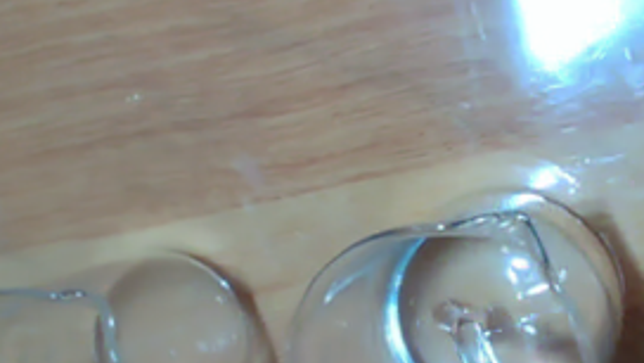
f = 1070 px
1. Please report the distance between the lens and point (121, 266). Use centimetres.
~43.9 cm
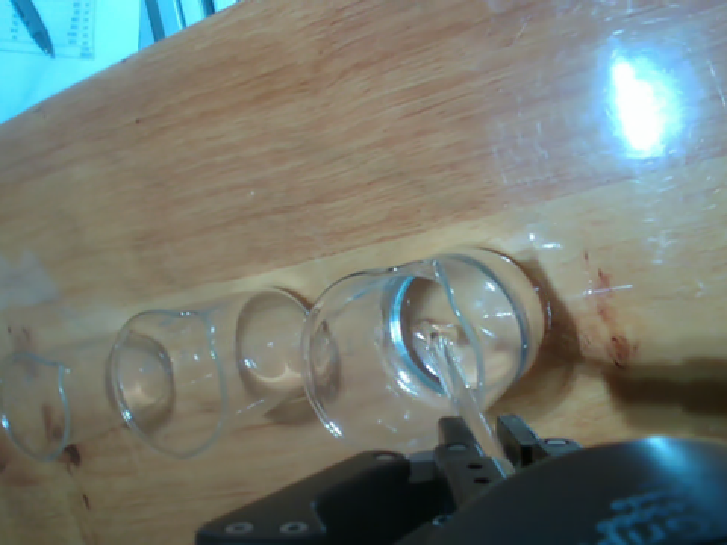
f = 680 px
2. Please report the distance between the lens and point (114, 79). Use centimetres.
~48.6 cm
